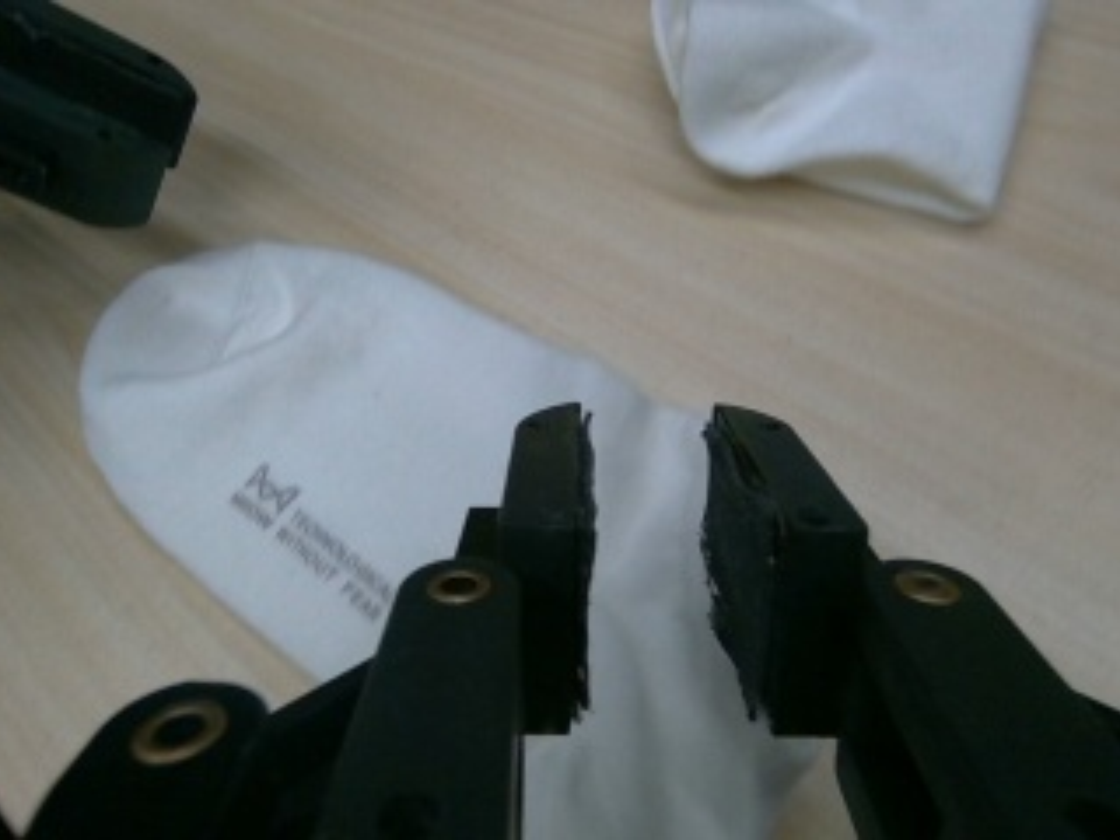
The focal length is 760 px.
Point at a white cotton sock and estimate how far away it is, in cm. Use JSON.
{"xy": [852, 96], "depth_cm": 17.9}
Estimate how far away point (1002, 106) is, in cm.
17.7
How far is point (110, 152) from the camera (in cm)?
15.5
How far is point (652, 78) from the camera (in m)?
0.213
